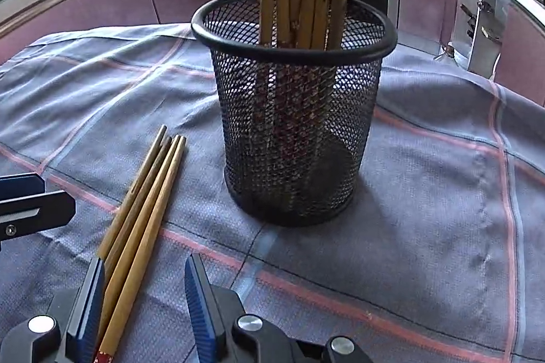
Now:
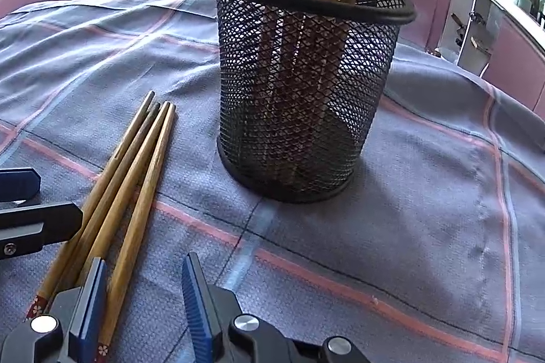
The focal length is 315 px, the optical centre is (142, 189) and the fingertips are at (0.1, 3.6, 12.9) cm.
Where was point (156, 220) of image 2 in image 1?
[168, 248]
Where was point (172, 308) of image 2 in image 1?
[183, 327]
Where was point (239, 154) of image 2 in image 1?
[242, 185]
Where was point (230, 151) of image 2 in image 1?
[234, 182]
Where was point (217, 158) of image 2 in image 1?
[224, 187]
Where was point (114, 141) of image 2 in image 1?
[131, 176]
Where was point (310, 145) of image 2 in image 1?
[308, 173]
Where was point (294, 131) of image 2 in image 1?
[289, 164]
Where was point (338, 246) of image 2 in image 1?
[336, 265]
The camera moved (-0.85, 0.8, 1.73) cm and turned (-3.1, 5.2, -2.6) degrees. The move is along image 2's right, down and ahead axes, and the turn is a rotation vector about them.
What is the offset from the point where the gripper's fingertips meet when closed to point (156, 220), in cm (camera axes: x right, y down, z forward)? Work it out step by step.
Match in image 1: (168, 248)
Lens distortion: small
With the camera's turn undone = (168, 248) rotated by (3.1, -5.2, 2.6) degrees = (137, 231)
Shift in x = 137 - 156 = -19 px
Pixels from centre = 137 - 142 = -5 px
Depth = (focal length · move right - pixels from centre · move ahead) / shift = (315 · (-0.85) - (-5) · 1.73) / (-19) = (-267.75 - (-8.65)) / (-19) = -259.1 / (-19) = 13.6 cm
Right of the camera = (x - centre x) · depth / focal length = (156 - 142) · 13.6 / 315 = 0.6 cm
Down from the camera = (y - centre y) · depth / focal length = (220 - 189) · 13.6 / 315 = 1.3 cm
Offset = (right, down, depth) - fingertips = (0.6, 1.3, 13.6) - (0.1, 3.6, 12.9) = (0.5, -2.3, 0.7) cm
Would closing now pinch that exact spot? no
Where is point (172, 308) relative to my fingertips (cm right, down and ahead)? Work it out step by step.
Match in image 1: (183, 327)
Lens distortion: large, but it has little effect on this depth
With the camera's turn undone = (183, 327) rotated by (3.1, -5.2, 2.6) degrees = (148, 307)
Shift in x = 148 - 172 = -24 px
Pixels from centre = 148 - 142 = 6 px
Depth = (focal length · move right - pixels from centre · move ahead) / shift = (315 · (-0.85) - 6 · 1.73) / (-24) = (-267.75 - 10.38) / (-24) = -278.13 / (-24) = 11.6 cm
Right of the camera ≈ 1.2 cm
Down from the camera ≈ 4.7 cm
Offset = (right, down, depth) - fingertips = (1.2, 4.7, 11.6) - (0.1, 3.6, 12.9) = (1.1, 1.1, -1.3) cm
Would closing now pinch that exact spot? yes
